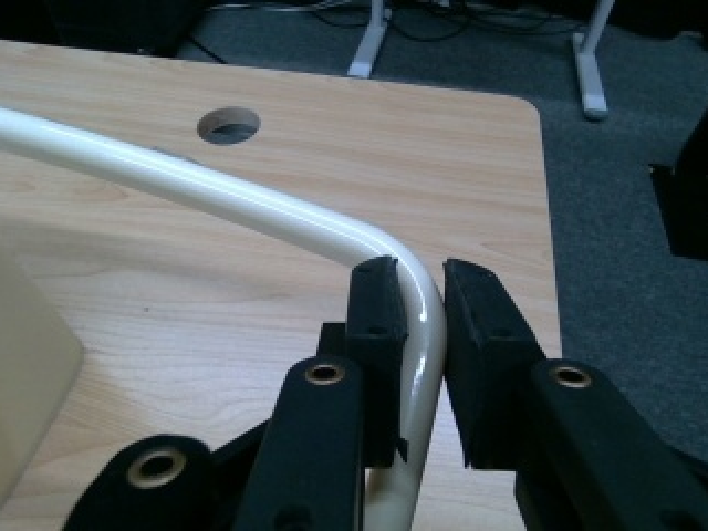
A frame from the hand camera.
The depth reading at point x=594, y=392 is 6.4 centimeters.
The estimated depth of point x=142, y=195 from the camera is 34.5 centimeters.
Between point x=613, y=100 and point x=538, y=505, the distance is 177.8 centimeters.
